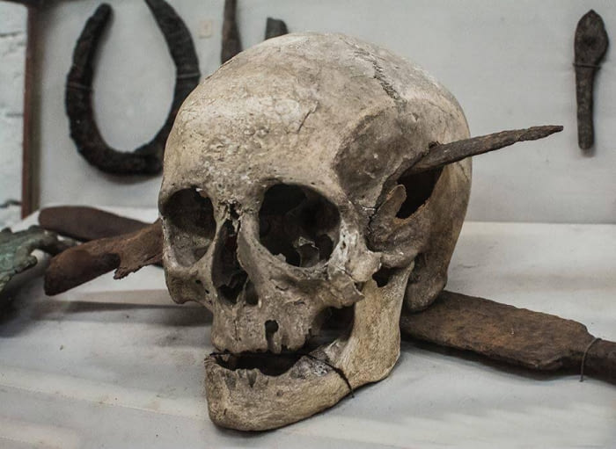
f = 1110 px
Set the gripper width for the human skull: how wide is it? Measure in millimeters.
Approximately 148 mm.
Order the pointed iron tool near (x=587, y=71) and the human skull by distance to the camera: which is closest?
The human skull.
If you measured the pointed iron tool near (x=587, y=71) with a tape, what would you get along its longest side? Measure in millimeters.
Approximately 88 mm.
Straight-line distance, the pointed iron tool near (x=587, y=71) to the lower jaw near (x=312, y=369)? Measure in millimeters.
Approximately 292 mm.
